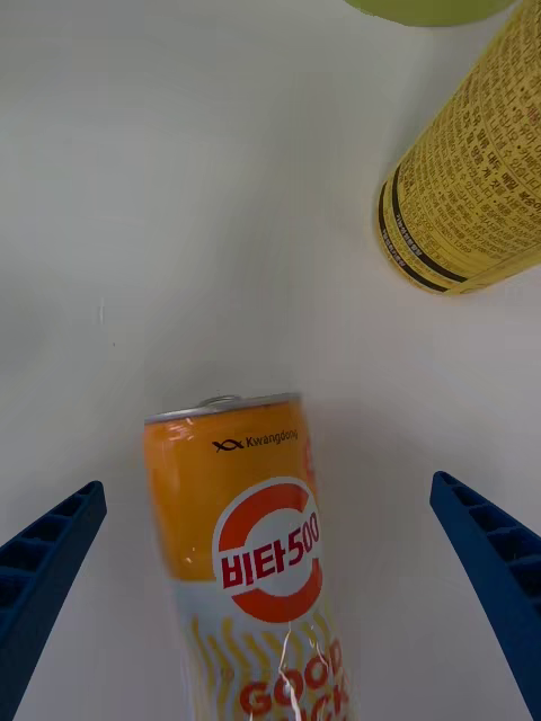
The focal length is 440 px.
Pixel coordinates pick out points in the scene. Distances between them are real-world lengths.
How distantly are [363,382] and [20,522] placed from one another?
0.137 meters

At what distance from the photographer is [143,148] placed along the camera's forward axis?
178 millimetres

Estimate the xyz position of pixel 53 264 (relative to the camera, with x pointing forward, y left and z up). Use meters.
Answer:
(0.167, 0.082, 0.037)

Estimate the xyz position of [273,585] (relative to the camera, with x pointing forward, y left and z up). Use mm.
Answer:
(113, -1, -58)

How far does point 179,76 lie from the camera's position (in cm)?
18.4

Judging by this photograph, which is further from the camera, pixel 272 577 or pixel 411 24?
pixel 411 24

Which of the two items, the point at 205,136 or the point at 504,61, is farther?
the point at 205,136

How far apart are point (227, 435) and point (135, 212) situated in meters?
0.106

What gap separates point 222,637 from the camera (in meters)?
0.112

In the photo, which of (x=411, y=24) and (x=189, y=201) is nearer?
(x=189, y=201)

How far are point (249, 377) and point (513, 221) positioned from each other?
0.102 m

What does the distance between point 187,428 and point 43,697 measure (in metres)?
0.116

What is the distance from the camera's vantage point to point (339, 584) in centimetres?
16.9

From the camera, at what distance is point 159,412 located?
167 millimetres

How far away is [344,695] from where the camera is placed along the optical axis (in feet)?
0.401

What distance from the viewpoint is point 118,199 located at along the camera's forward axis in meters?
0.174

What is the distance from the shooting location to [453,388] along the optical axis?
0.609ft

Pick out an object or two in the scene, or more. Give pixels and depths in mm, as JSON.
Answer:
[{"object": "orange can", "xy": [251, 563], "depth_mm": 113}, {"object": "yellow bottle", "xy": [478, 168], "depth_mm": 119}]
